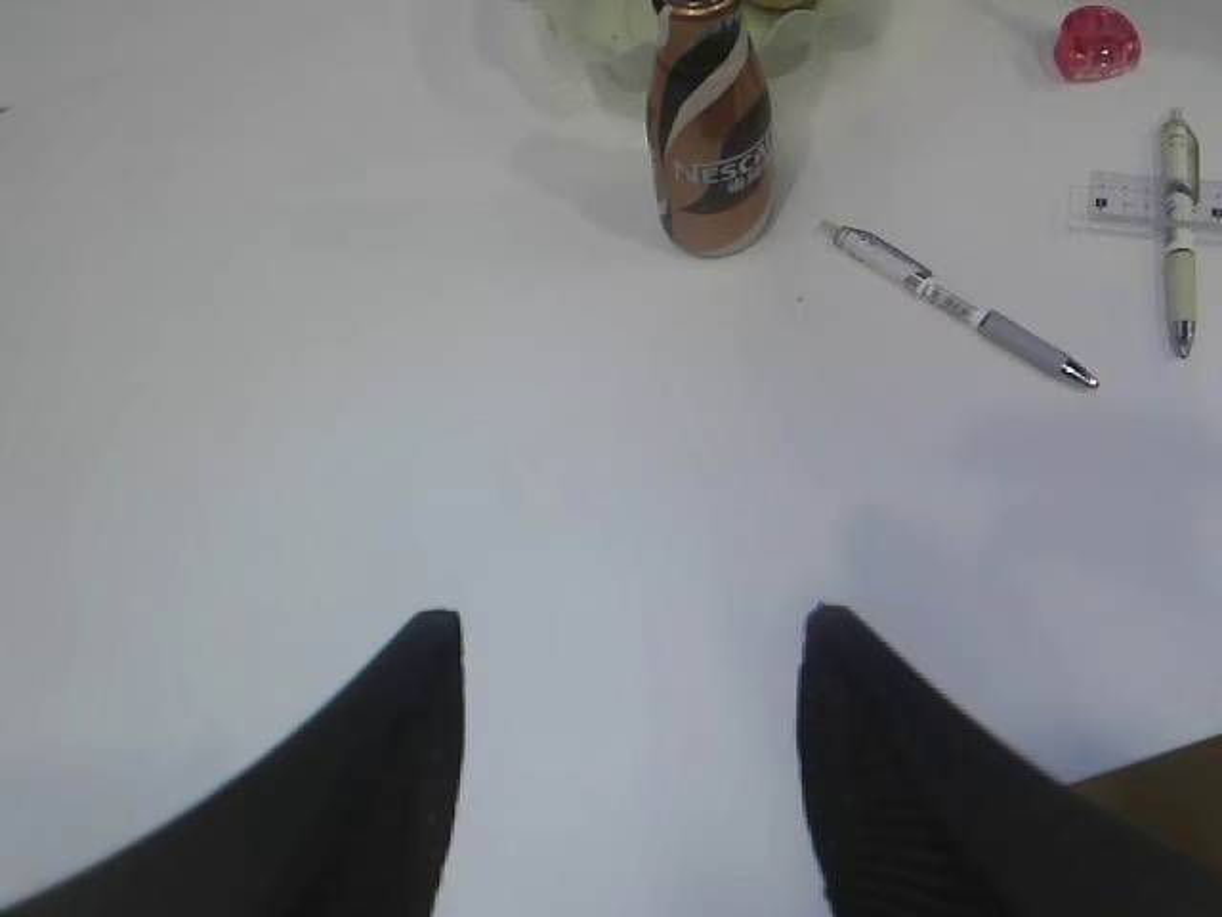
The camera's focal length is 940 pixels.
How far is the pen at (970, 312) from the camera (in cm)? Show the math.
Actual size ≈ 14.8 cm
Edges: (825, 222), (1094, 389)
Size in pixels = √((1094 - 825)² + (389 - 222)²) = 317 px
Distance = focal length · actual size / size in pixels = 940 · 14.8 / 317 = 43.9 cm
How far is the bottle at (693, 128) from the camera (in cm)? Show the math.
Actual size ≈ 5.4 cm
Edges: (648, 128), (770, 128)
Size in pixels = 770 - 648 = 122 px
Distance = focal length · actual size / size in pixels = 940 · 5.4 / 122 = 41.6 cm
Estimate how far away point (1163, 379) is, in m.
0.404
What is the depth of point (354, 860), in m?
0.076
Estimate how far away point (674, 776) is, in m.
0.357
